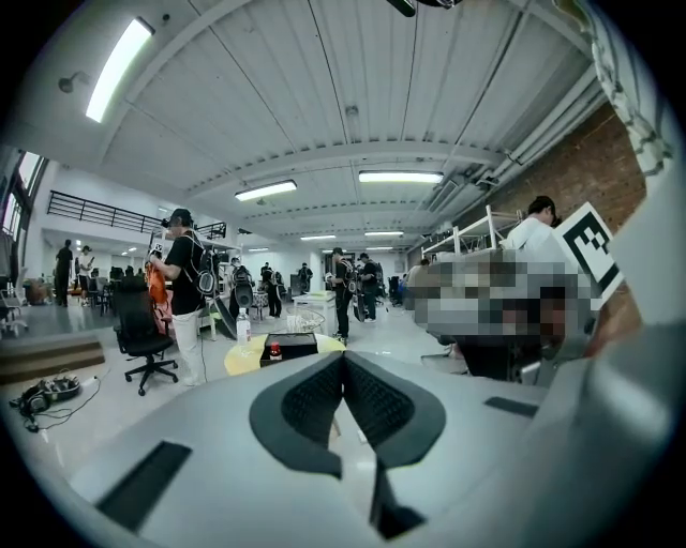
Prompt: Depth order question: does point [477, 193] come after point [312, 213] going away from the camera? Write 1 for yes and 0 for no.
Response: 0

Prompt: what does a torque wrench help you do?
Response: tighten bolts to a set torque

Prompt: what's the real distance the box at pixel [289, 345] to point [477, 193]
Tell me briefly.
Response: ~3.66 m

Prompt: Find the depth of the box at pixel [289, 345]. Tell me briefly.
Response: Estimated at 0.69 m.

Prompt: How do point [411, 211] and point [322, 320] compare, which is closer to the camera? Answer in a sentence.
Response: Point [322, 320] is the nearer one.

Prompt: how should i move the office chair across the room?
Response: hold the backrest and roll it slowly

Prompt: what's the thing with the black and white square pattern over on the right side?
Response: it's a white board with a printed marker pattern on it, like a big fiducial tag.

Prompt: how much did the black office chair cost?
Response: i can't tell the chair's price from a photo.

